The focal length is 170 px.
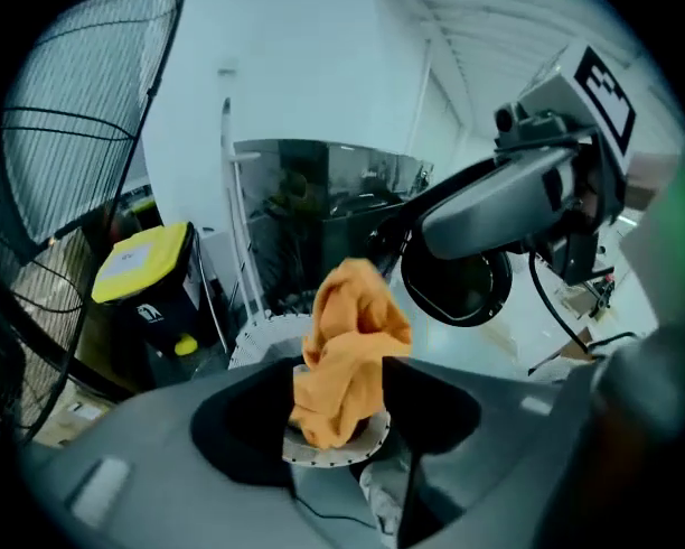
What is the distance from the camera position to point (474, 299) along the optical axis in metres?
0.535

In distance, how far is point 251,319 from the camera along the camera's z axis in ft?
2.190

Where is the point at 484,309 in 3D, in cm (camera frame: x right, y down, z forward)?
(52.0, 12.7, 50.9)

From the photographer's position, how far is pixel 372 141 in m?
1.216

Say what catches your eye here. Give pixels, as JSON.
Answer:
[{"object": "crumpled orange cloth", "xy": [354, 335]}]

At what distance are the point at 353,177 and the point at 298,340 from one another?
0.531 m

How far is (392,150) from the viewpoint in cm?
146.9

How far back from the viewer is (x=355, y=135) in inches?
41.89

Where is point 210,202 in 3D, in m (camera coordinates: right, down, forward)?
(-0.625, -0.349, 0.649)

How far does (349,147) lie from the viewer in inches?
9.86

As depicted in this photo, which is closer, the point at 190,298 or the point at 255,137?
the point at 190,298

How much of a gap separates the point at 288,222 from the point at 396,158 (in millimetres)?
303

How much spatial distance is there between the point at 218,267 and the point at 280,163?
1.974ft

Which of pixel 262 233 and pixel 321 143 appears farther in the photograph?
pixel 262 233

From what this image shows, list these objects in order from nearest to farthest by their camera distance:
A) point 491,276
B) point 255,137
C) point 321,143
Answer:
point 321,143 < point 491,276 < point 255,137

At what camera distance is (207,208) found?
649 mm

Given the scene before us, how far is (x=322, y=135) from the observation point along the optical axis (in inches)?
35.18

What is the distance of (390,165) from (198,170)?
792 millimetres
